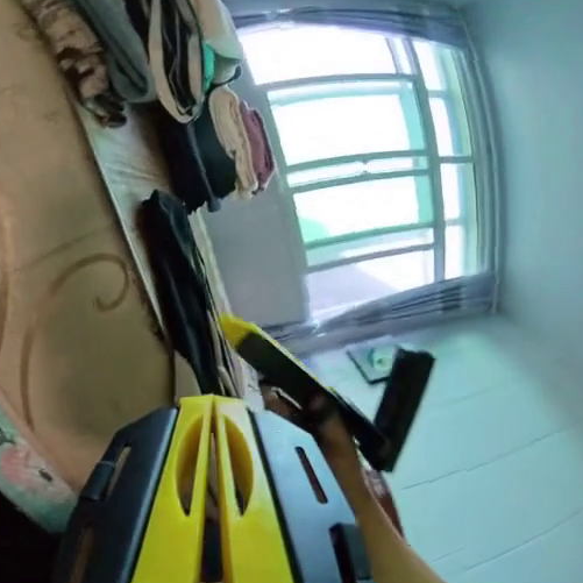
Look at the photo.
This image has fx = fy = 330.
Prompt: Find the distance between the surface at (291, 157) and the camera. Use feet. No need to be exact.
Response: 10

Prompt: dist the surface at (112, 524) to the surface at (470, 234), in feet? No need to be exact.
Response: 13

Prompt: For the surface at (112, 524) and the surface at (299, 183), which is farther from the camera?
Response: surface at (299, 183)

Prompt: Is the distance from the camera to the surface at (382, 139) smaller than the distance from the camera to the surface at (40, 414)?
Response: No.

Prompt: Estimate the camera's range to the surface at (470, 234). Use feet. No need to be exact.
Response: 11

